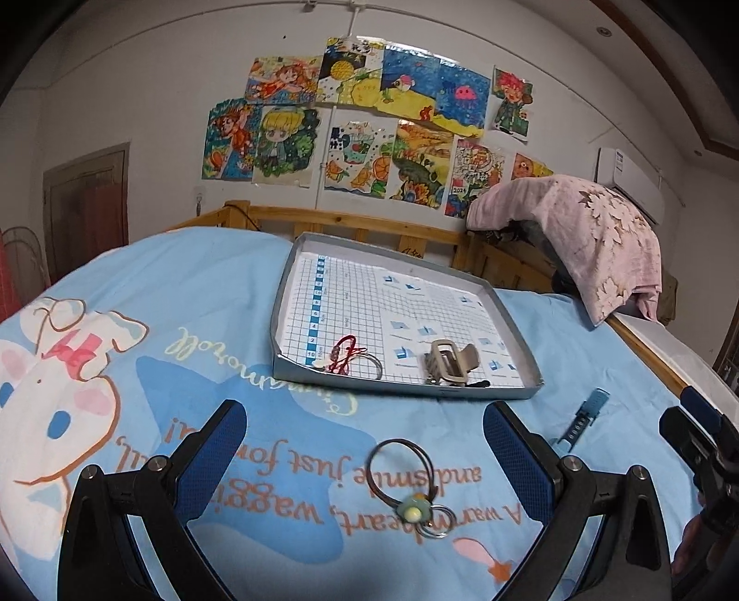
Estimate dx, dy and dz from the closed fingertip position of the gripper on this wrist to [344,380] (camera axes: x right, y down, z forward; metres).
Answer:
(-0.020, 0.020, 0.136)

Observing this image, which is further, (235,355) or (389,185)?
(389,185)

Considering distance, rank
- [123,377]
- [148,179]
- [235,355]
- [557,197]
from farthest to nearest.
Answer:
[148,179], [557,197], [235,355], [123,377]

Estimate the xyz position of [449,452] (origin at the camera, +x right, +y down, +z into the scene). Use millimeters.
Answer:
(78, 122, 237)

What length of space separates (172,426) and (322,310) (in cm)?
22.7

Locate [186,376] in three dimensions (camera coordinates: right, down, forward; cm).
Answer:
(-15.0, 4.6, 20.3)

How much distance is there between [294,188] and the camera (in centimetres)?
108.7

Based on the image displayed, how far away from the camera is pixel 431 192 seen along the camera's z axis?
1150 millimetres

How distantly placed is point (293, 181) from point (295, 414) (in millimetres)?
1104

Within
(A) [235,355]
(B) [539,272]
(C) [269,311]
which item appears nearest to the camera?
(A) [235,355]

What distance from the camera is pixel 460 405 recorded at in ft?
0.984

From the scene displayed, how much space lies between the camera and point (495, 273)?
1082 mm

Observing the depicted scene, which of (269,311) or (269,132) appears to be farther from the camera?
(269,132)

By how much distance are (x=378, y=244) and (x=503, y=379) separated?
3.133 feet

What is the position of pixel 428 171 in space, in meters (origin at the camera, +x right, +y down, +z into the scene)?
(0.278, -0.661, 1.102)

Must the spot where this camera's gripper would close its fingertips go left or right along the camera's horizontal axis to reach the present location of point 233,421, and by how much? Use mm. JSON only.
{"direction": "left", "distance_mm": 50}

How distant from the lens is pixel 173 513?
0.143 feet

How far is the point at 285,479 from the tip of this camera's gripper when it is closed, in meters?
0.100

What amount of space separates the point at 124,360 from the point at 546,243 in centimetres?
93.2

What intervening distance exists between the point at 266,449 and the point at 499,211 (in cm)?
106.6

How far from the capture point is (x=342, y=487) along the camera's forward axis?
18.6cm

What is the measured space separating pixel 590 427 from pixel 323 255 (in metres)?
0.471

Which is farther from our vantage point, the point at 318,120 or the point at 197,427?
the point at 318,120

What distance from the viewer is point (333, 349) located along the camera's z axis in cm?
31.1

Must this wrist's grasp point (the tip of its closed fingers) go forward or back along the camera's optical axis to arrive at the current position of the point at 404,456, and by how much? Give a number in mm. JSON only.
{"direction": "forward", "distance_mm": 97}

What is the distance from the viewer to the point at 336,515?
0.160m

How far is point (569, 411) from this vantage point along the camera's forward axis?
29.7 centimetres
